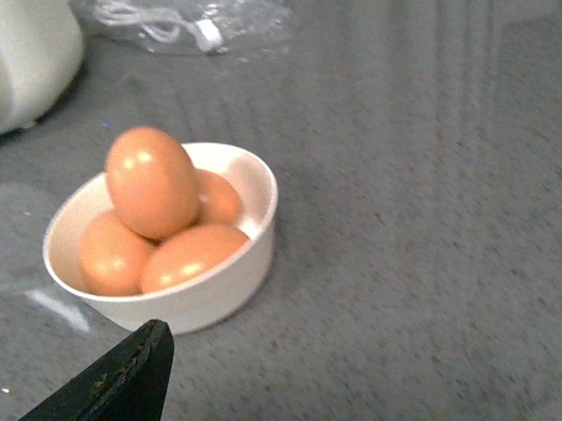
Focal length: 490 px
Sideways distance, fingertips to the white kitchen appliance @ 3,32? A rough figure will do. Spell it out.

Left ten inches

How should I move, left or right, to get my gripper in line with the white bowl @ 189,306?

Left

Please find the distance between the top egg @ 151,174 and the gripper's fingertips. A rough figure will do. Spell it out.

Six inches

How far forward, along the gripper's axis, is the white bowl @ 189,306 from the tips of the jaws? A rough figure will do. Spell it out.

Four inches

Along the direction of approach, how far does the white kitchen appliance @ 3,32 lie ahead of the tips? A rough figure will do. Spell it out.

Thirteen inches

